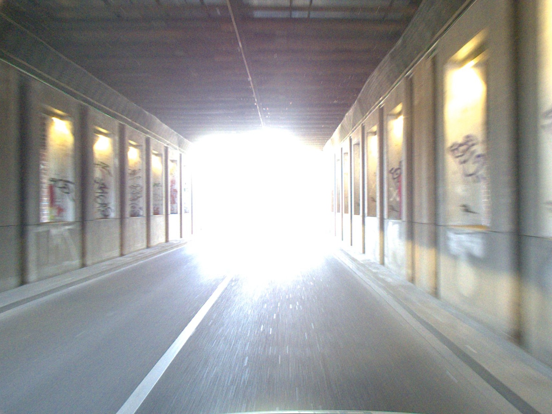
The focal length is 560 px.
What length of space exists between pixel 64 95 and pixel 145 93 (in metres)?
5.00

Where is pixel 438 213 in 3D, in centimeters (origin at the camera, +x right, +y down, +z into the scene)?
(262, 10, 886)

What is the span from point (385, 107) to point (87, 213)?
778 centimetres

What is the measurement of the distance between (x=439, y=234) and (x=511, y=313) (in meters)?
2.73

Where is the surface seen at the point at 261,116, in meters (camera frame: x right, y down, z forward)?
(-0.50, -3.05, 19.66)

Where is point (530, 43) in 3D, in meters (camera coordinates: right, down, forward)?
(2.50, -1.54, 5.37)

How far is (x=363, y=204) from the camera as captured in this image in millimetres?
17098

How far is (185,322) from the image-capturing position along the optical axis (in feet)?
24.0

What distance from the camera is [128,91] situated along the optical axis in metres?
15.6

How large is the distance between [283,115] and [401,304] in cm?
1226

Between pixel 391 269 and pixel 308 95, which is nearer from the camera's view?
pixel 391 269

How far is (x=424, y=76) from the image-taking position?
31.0ft

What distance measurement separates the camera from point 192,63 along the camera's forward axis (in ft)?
42.2

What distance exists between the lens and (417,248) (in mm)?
10038

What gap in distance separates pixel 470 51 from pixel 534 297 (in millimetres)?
3647

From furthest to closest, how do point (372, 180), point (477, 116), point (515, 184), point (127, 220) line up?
point (127, 220)
point (372, 180)
point (477, 116)
point (515, 184)

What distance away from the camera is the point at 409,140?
10.9m

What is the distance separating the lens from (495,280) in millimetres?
6327

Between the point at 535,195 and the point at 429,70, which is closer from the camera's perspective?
the point at 535,195

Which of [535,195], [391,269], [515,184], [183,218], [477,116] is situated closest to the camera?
[535,195]

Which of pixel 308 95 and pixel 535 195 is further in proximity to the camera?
pixel 308 95

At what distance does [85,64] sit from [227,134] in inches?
506

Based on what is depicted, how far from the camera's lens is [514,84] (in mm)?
6043
